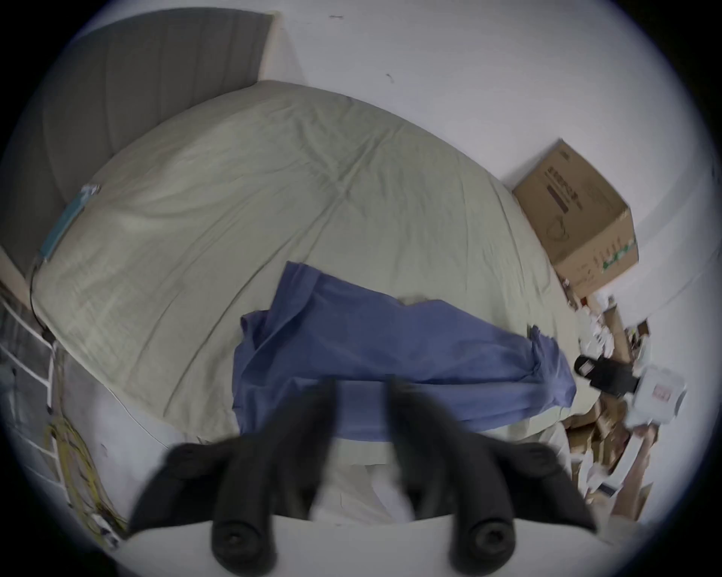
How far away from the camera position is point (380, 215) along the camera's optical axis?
32.5 cm

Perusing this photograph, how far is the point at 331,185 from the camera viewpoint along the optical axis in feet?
1.04

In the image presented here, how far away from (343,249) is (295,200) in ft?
0.34

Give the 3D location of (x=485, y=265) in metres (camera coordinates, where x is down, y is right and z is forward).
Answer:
(-0.050, 0.255, 0.391)

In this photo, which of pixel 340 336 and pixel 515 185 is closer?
pixel 340 336

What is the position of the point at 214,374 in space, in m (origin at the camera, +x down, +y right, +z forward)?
(0.071, -0.123, 0.142)

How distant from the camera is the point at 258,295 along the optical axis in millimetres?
192

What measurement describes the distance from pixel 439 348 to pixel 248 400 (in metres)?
0.21

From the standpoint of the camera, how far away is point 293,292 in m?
0.20

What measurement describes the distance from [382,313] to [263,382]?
0.14m

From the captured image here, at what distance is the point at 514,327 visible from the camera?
345 millimetres

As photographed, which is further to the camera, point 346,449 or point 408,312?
point 408,312

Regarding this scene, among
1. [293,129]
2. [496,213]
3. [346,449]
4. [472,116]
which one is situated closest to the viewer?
[346,449]

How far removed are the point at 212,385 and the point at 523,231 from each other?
0.98m

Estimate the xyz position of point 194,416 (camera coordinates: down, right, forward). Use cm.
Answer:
(10.3, -13.6, 11.8)

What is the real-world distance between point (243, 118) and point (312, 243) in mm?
427

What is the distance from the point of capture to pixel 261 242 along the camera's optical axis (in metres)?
0.22

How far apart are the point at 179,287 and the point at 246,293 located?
7.3 cm

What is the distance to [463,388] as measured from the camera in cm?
21.4

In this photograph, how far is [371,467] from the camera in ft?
0.52

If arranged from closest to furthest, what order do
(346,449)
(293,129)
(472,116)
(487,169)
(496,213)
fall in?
(346,449)
(293,129)
(496,213)
(472,116)
(487,169)

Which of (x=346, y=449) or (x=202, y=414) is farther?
(x=346, y=449)

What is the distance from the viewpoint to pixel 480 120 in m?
0.73
